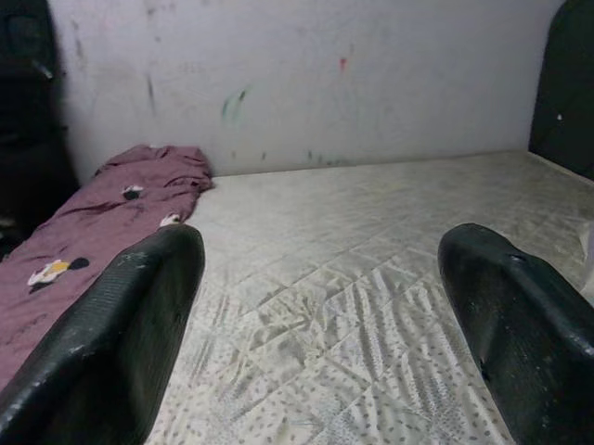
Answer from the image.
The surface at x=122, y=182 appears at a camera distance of 1233 millimeters.
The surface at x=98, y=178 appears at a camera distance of 1282 millimeters.
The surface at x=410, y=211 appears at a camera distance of 990 millimeters.
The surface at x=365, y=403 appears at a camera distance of 495 millimeters.
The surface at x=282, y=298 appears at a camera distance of 717 millimeters.
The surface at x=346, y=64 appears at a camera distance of 1266 millimeters.
